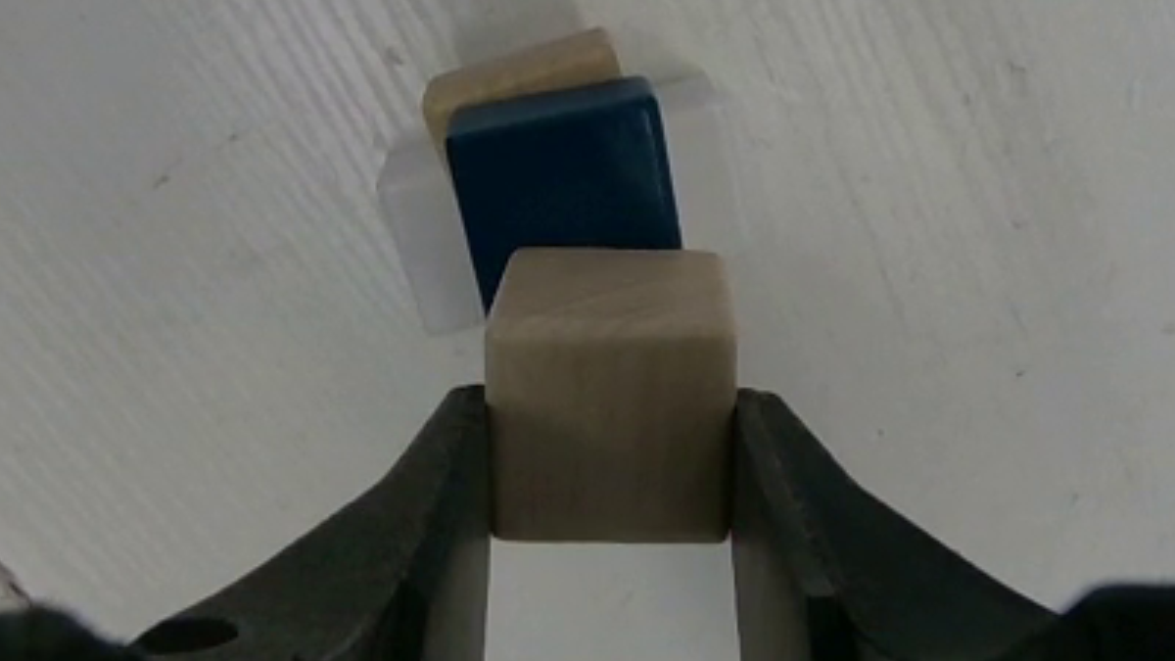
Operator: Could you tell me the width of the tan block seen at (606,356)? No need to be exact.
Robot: 3 centimetres.
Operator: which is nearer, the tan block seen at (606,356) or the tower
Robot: The tan block.
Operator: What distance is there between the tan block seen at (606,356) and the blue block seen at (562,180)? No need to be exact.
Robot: 3 centimetres.
